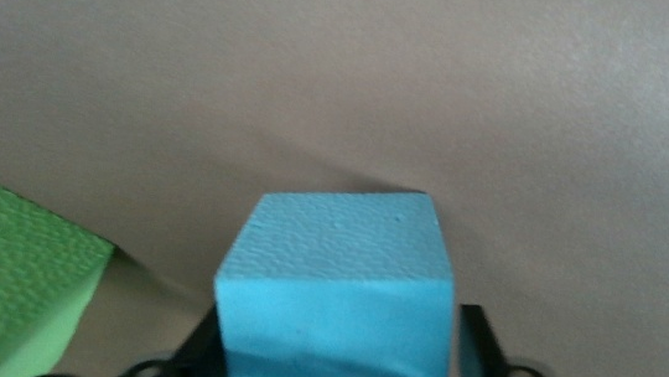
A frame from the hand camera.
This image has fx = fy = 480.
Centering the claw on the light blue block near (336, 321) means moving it 0.000 m to the left and 0.025 m up.
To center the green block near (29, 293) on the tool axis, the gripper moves 0.095 m to the left and 0.022 m up.
